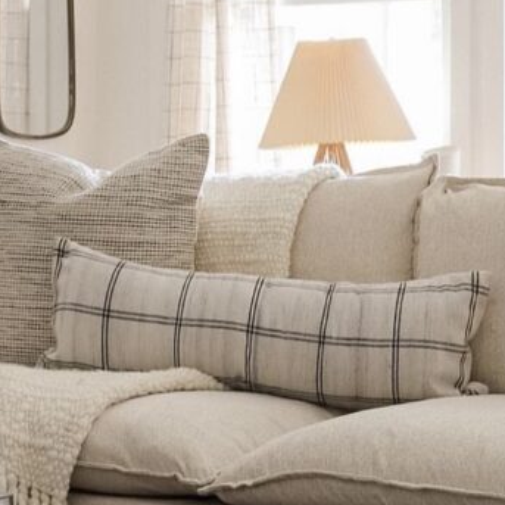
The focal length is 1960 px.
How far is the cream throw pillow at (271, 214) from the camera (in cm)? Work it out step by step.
Opposite edges: (205, 178), (334, 177)
Physical span ~ 26.8 cm
Span in the image = sqrt((334 - 205)**2 + (178 - 177)**2) = 129 px
Depth = focal length * physical span / span in the image = 1960 * 26.8 / 129 = 407.2 cm
